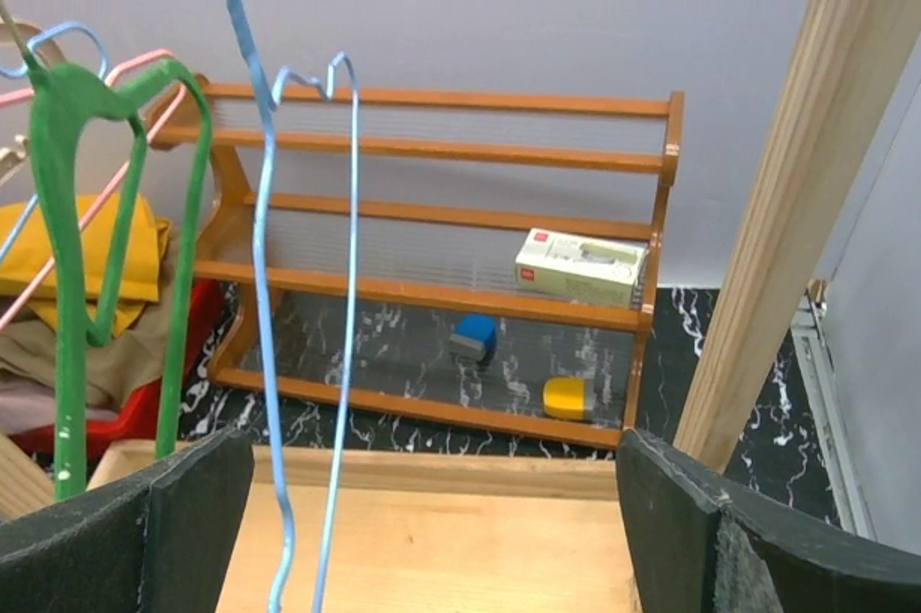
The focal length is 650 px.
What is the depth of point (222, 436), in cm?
13.6
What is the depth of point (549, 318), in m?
0.607
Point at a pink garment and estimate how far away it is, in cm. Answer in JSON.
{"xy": [15, 400], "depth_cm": 66.4}
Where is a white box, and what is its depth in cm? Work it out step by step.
Position in the image: (581, 269)
Edges: (517, 258), (640, 278)
Apparent span = √((640 − 517)² + (278 − 258)²) = 125 px
Actual span ≈ 11.3 cm
Distance = focal length × actual span / apparent span = 650 × 11.3 / 125 = 58.8 cm
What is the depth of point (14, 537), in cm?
8.3
